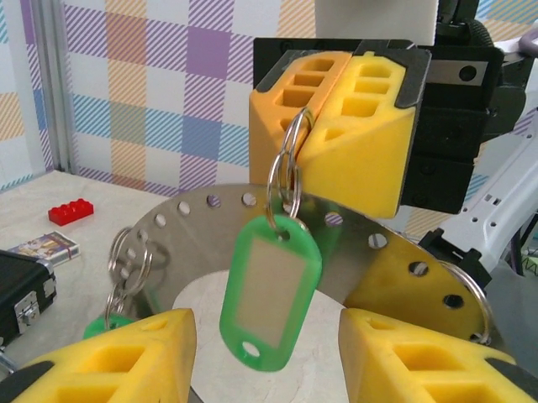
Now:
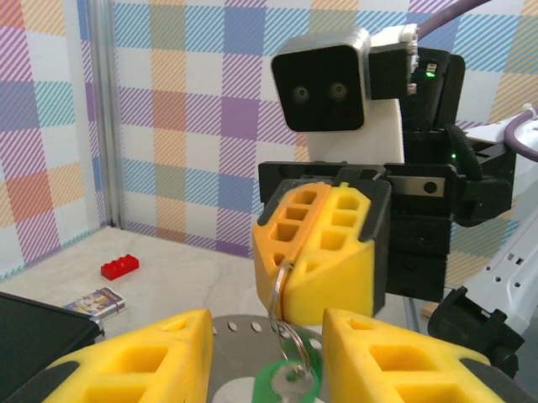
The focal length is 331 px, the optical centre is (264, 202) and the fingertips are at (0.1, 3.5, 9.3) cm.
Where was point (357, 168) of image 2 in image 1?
[382, 40]
